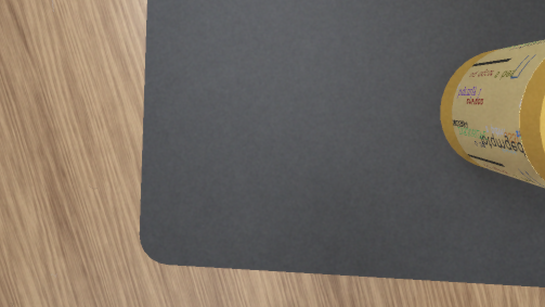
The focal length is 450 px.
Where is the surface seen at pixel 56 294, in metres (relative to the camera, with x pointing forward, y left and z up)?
(0.240, 0.114, -0.074)

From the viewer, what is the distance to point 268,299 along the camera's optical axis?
0.792 feet

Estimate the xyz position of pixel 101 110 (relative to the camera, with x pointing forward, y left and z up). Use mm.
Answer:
(228, 86, 22)

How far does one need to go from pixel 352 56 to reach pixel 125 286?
0.549 ft

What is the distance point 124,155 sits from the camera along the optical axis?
0.757 ft

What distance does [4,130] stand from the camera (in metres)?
0.23

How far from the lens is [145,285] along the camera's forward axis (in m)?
0.24

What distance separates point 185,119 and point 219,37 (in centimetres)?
4.4

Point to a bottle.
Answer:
(541, 114)

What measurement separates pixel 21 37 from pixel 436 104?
0.688 feet

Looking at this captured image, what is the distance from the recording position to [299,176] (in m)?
0.23

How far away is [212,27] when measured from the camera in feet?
0.73

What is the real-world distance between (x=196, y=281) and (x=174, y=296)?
0.047 ft

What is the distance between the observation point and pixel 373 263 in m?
0.24

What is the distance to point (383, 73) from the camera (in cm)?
22.7
